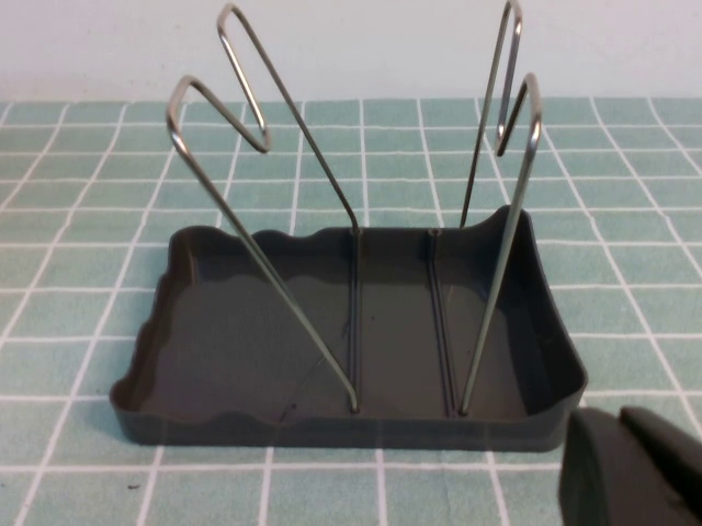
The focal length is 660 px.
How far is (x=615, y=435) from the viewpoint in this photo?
0.334ft

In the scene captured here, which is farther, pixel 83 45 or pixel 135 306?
pixel 83 45

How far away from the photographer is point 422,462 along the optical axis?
0.303 metres

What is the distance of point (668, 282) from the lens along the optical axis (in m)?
0.401

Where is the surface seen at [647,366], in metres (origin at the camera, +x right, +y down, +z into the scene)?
(0.156, 0.047, 0.350)

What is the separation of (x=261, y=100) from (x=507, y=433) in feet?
1.313

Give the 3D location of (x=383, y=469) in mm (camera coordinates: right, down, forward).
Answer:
(15, 87, 301)

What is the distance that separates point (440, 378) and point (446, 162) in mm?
220

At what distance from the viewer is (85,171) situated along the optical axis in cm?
49.9

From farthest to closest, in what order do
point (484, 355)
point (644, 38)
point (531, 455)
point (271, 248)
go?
point (644, 38)
point (271, 248)
point (484, 355)
point (531, 455)

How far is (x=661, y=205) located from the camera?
464mm

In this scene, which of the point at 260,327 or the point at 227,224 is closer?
the point at 260,327

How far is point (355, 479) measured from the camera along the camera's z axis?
29.7cm

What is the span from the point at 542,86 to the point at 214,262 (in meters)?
0.346

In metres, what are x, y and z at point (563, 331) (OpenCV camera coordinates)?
(0.105, 0.027, 0.328)

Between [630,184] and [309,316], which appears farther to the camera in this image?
[630,184]

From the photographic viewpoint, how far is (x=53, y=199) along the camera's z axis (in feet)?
1.530

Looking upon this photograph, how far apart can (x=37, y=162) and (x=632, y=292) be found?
1.409 ft

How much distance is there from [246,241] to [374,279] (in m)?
0.159

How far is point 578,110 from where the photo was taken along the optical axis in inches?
22.41

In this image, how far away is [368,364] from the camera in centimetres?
34.6

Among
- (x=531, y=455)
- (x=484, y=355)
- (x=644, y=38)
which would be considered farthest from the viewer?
(x=644, y=38)

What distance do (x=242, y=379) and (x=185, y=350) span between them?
3.8cm
